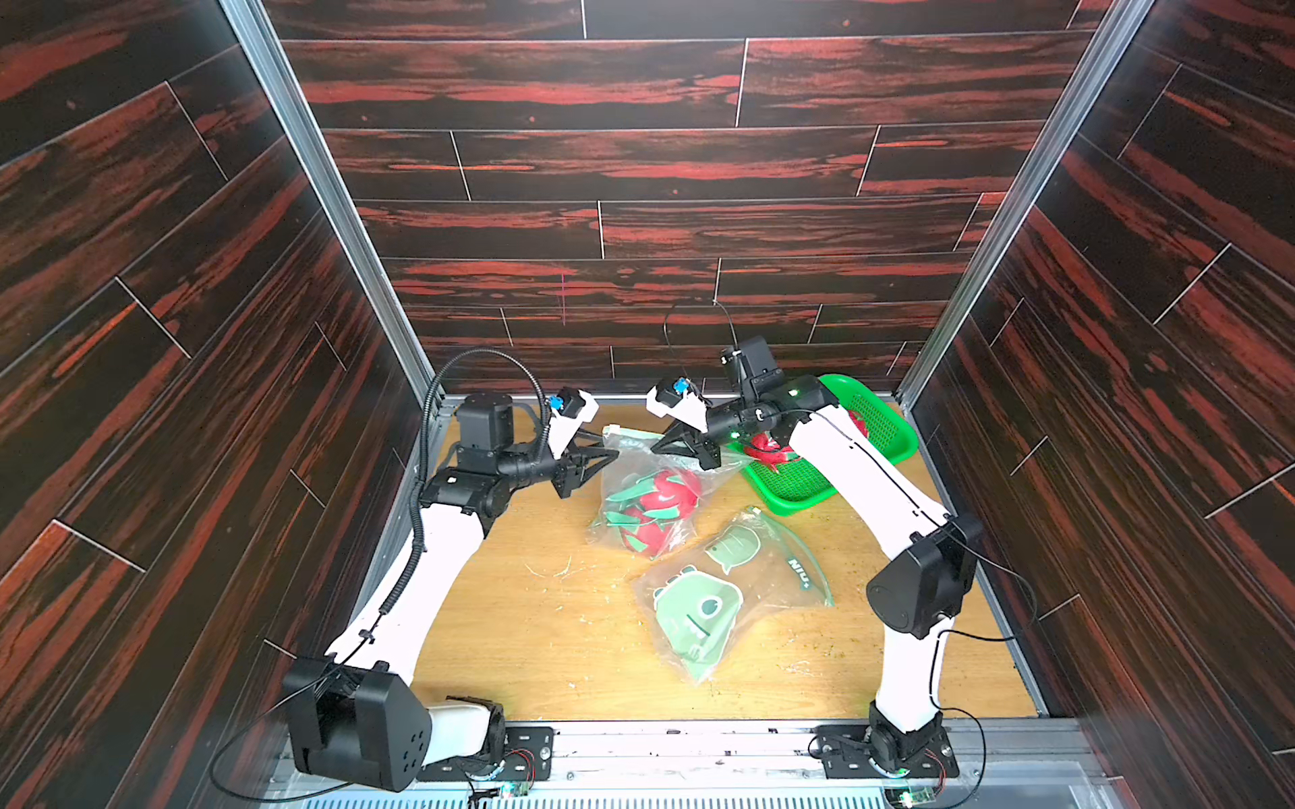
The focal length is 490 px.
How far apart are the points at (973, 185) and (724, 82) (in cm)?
48.1
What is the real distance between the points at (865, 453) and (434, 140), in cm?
81.3
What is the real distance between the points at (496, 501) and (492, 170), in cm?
58.8
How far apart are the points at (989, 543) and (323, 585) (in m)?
1.234
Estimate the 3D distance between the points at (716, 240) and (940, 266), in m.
0.462
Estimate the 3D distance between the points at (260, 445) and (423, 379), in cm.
49.5
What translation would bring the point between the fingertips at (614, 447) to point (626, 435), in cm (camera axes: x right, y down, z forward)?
1.8, -1.9, -0.2
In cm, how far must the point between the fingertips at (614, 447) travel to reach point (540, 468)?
12.6
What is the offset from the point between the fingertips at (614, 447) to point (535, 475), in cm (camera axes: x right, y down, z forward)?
-9.8, 3.7, -8.3
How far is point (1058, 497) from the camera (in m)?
0.798
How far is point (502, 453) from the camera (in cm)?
63.7
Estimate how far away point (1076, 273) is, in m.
0.761
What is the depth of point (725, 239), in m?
0.921
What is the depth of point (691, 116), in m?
0.762
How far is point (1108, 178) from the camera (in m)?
0.716
